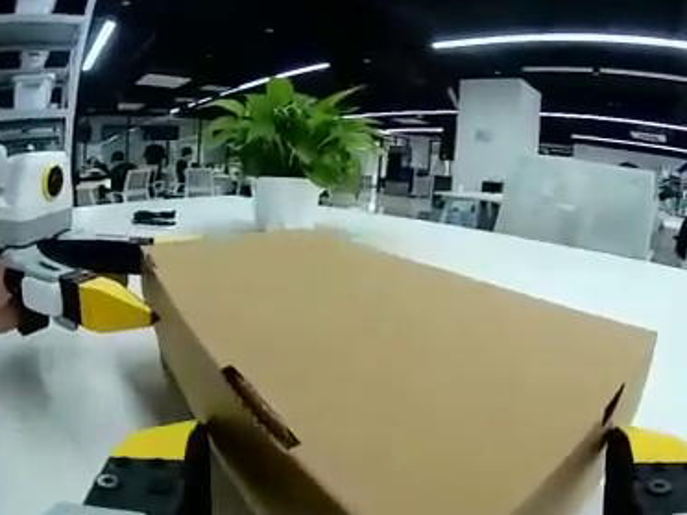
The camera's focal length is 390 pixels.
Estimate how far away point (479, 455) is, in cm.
7.6
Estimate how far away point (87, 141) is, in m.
4.46
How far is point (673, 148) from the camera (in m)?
4.58
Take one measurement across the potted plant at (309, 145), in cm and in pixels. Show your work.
Actual size: about 27.7 cm
Edges: (243, 171), (369, 122)
Size in the image = sqrt((369 - 243)^2 + (171 - 122)^2) = 135 px
